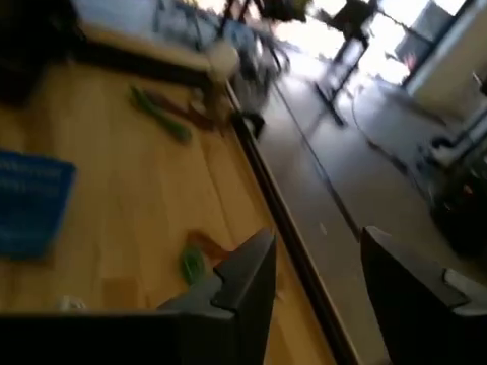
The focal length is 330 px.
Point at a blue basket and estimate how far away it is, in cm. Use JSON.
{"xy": [16, 184], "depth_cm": 38.8}
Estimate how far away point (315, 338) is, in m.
0.465
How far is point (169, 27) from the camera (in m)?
3.012
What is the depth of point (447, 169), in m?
3.565
